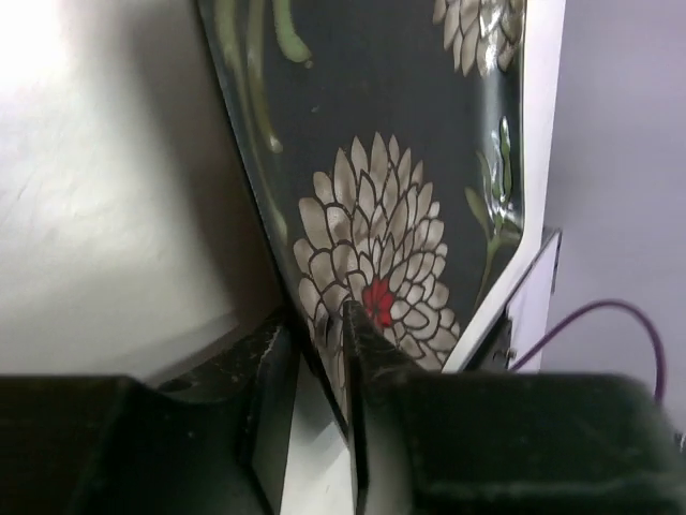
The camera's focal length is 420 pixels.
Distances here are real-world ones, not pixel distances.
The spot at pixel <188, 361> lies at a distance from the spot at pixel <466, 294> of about 194 mm.
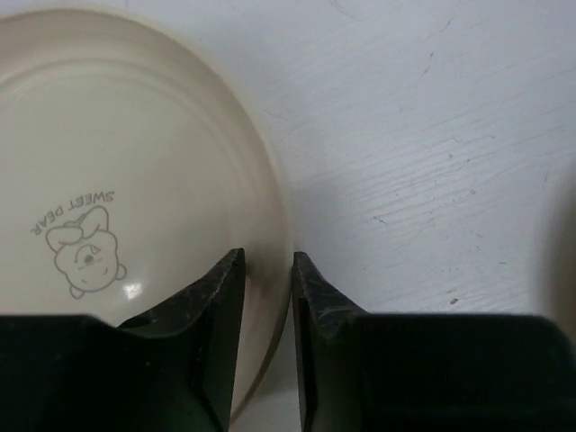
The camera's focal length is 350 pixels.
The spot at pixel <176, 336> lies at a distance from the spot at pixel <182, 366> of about 6 mm.
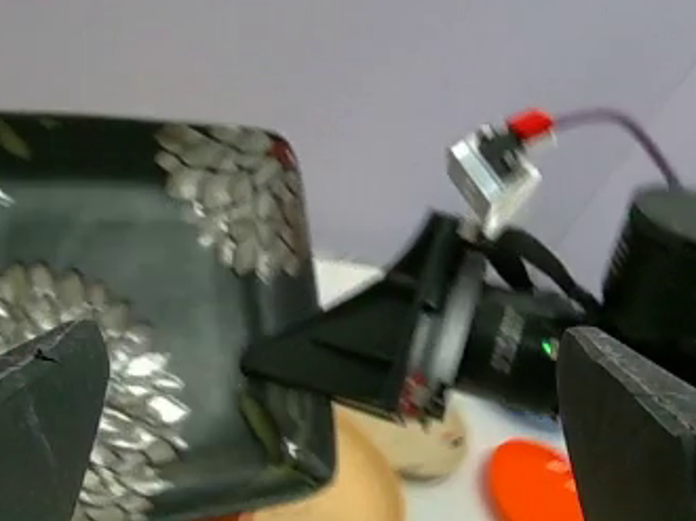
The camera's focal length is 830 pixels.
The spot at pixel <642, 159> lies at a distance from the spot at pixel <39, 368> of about 1074 mm.
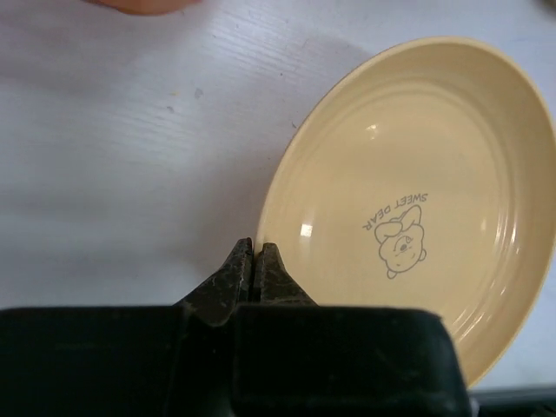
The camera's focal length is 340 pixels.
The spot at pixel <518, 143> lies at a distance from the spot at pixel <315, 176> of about 121 mm.
